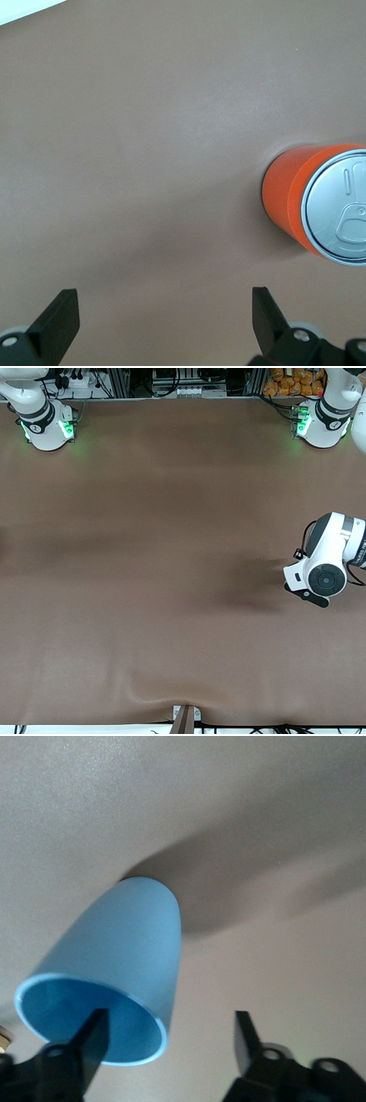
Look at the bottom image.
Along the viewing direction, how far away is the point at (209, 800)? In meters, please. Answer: about 0.174 meters
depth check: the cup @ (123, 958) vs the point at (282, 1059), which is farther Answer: the cup @ (123, 958)
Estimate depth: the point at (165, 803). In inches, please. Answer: about 7.0 inches
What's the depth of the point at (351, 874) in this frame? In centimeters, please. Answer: about 19.2 centimeters
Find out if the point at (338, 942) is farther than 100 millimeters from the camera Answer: yes
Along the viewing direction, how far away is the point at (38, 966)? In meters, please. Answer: about 0.137 meters
